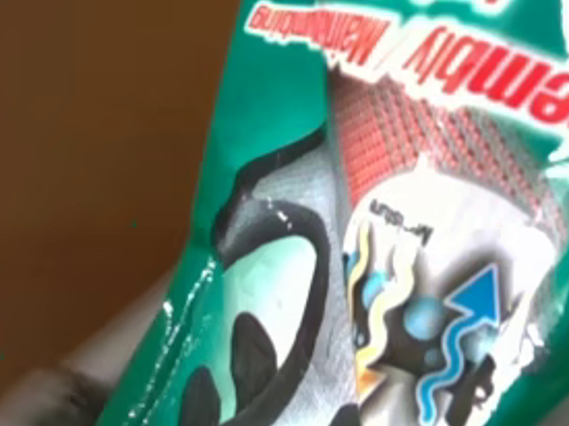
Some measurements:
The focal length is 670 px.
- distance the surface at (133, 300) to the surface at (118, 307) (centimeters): 0.9
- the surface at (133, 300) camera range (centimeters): 45.6
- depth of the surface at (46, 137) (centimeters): 39.1
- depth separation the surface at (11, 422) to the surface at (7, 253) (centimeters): 12.6
